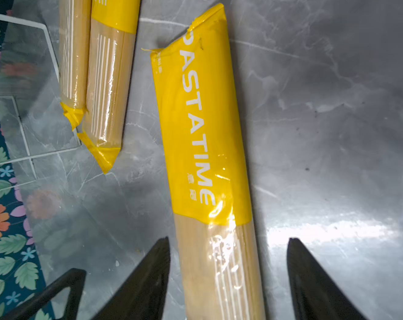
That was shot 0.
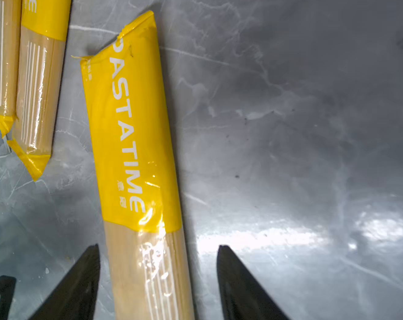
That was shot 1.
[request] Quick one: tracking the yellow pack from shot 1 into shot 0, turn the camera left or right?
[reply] right
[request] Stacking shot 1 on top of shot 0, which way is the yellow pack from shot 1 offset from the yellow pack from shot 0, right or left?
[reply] left
